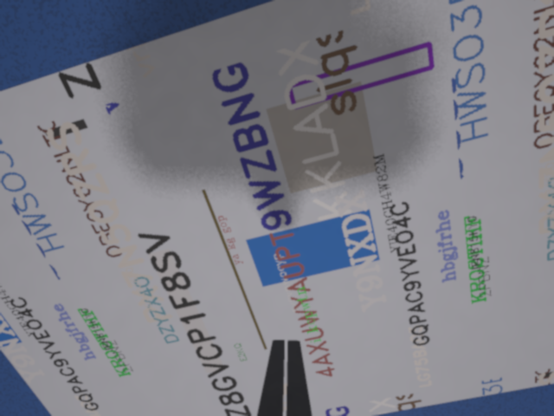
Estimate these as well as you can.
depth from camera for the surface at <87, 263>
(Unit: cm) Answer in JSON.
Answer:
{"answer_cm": 16.6}
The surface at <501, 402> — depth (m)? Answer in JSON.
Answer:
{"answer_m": 0.198}
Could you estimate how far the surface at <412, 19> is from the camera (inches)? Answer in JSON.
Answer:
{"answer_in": 4.9}
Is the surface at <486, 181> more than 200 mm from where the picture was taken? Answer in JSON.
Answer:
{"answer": false}
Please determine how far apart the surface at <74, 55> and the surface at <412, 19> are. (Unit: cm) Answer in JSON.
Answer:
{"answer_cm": 12.0}
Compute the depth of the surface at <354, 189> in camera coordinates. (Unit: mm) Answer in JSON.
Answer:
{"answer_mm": 149}
